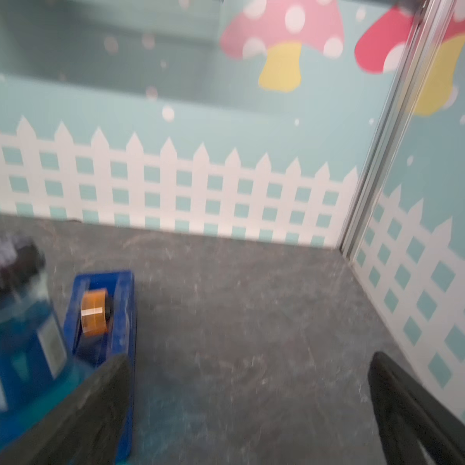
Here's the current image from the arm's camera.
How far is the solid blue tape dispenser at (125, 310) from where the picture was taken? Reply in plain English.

The camera is 257 millimeters from the solid blue tape dispenser at (125, 310).

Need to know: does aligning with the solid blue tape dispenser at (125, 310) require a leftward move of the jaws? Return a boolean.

true

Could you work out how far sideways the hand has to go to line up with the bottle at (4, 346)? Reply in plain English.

95 millimeters to the left, approximately.

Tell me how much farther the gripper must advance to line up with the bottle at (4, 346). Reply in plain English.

Something like 7 millimeters.

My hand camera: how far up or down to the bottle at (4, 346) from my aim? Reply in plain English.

The bottle at (4, 346) is 4 millimeters up.

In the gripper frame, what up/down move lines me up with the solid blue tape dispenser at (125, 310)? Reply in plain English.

The gripper's vertical error to the solid blue tape dispenser at (125, 310), expressed in its own frame, is 97 millimeters down.

